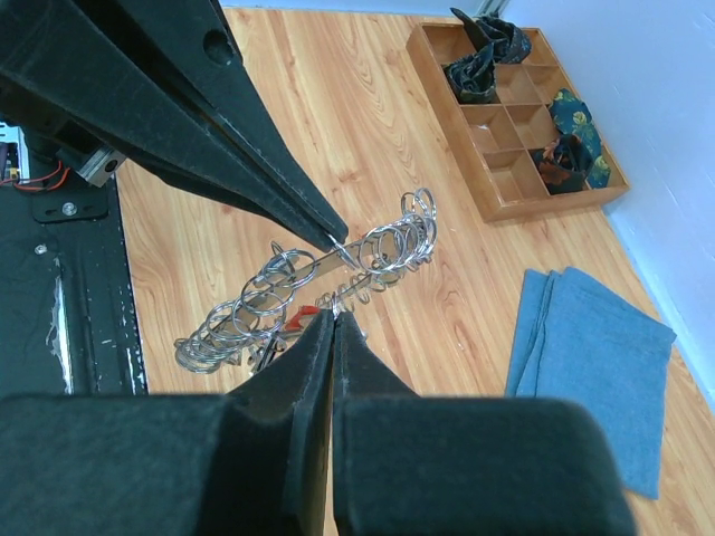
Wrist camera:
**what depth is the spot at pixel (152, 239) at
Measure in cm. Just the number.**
48.1

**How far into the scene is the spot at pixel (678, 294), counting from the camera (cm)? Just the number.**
65.1

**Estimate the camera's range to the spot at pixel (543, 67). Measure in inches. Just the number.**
29.3

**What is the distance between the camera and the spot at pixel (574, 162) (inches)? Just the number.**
25.1

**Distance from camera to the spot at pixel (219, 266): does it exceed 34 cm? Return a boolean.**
True

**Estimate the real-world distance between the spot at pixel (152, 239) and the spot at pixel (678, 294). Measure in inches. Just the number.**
29.1

